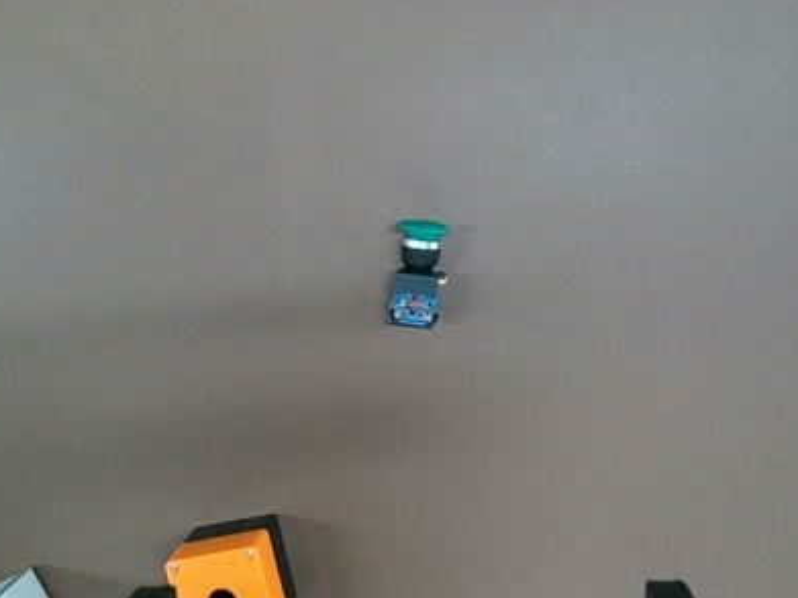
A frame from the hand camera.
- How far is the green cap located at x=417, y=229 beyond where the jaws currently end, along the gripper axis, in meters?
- Roughly 0.432 meters ahead of the tips.
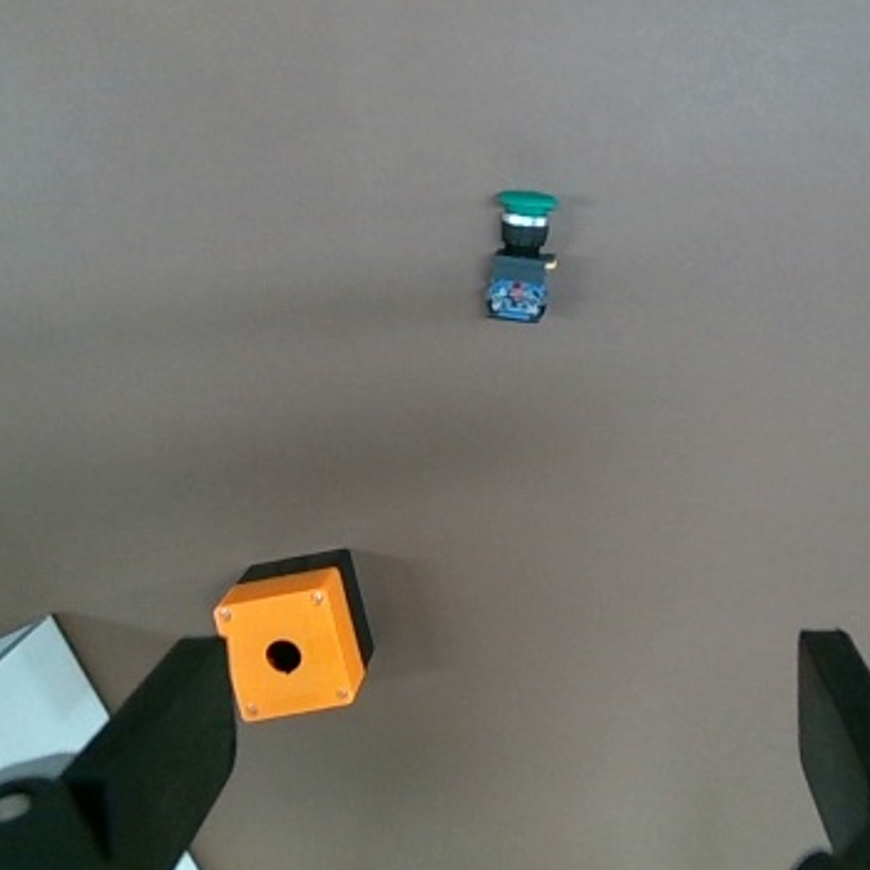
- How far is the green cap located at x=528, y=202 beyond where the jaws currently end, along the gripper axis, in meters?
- Roughly 0.432 meters ahead of the tips.
